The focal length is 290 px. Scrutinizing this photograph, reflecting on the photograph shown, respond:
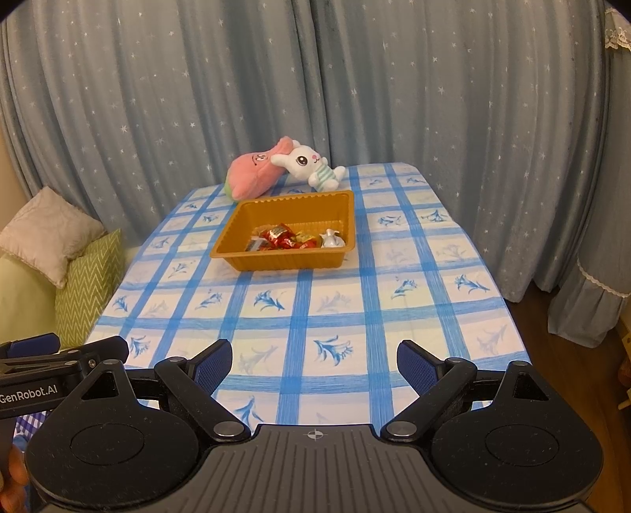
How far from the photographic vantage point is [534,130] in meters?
0.796

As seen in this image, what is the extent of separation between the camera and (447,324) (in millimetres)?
407

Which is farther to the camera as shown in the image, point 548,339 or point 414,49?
point 548,339

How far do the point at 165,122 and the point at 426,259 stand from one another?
98.5 cm

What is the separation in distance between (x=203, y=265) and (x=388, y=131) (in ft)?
2.471

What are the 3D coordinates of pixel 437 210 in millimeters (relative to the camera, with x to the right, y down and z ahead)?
(292, -150, 653)

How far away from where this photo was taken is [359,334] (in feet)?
1.387

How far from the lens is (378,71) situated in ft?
2.574

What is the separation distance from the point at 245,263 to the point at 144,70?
860 mm

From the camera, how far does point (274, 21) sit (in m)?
0.629

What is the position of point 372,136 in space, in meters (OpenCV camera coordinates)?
(0.189, -0.460, 0.908)

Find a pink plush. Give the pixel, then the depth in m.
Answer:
(256, 171), 0.760 m

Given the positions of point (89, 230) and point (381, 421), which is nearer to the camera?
point (381, 421)

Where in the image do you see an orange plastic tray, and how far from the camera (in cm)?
(292, 205), 65.9 cm

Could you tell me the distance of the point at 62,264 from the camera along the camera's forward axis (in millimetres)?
871

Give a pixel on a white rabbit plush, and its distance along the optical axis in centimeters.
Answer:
(311,166), 72.9 centimeters

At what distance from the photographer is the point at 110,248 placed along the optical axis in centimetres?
97.3

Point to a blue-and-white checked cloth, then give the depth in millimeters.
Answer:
(315, 308), 477 millimeters

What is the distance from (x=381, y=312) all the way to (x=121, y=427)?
16.80 inches

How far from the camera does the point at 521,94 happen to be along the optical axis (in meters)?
0.739
